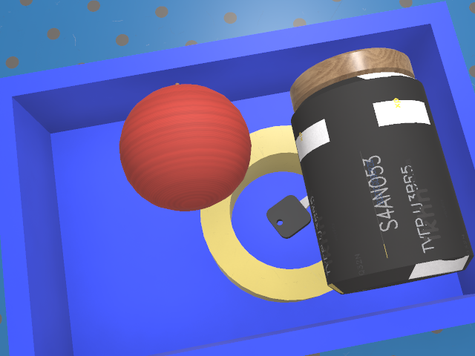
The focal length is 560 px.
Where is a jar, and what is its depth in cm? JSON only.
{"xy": [375, 173], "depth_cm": 27.8}
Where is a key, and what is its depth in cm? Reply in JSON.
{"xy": [289, 216], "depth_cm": 35.3}
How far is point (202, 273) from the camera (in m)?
0.39
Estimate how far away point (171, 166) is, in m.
0.29
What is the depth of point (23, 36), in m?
0.44
